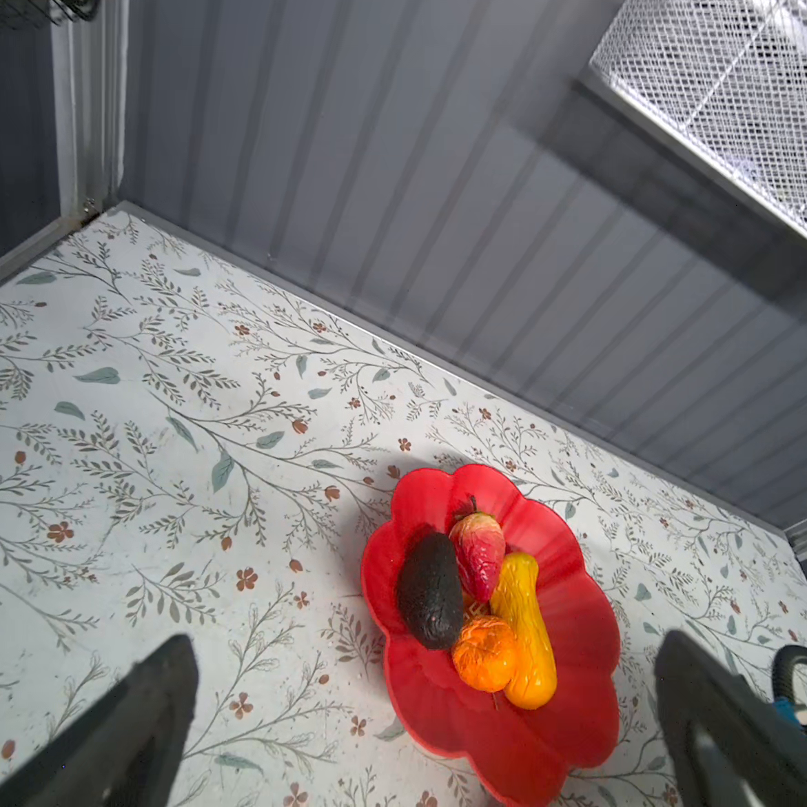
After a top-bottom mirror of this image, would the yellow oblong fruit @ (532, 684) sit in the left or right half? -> Right
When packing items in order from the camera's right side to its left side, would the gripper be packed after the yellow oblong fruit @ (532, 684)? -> Yes
